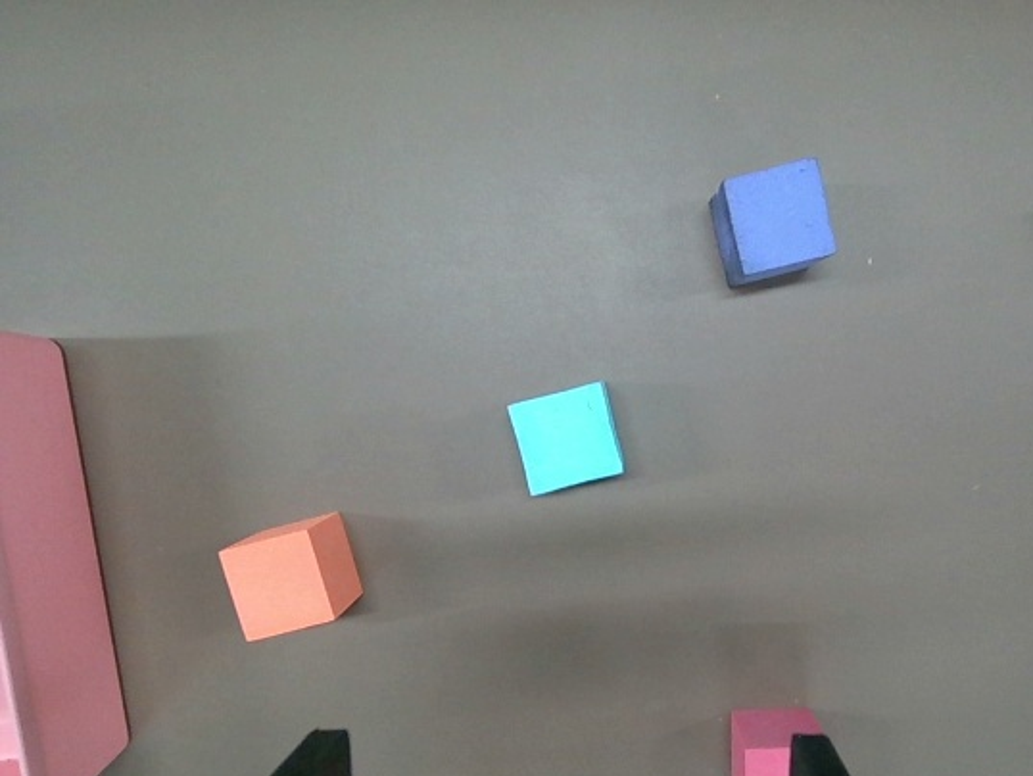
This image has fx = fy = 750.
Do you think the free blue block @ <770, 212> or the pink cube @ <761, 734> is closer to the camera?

The free blue block

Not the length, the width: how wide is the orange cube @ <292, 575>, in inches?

3.1 inches

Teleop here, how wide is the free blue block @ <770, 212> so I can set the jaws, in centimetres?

6.9 centimetres

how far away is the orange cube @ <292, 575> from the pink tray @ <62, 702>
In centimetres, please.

17.3 centimetres

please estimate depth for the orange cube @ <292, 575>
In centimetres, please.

47.2 centimetres

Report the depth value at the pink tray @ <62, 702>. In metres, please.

0.476 metres

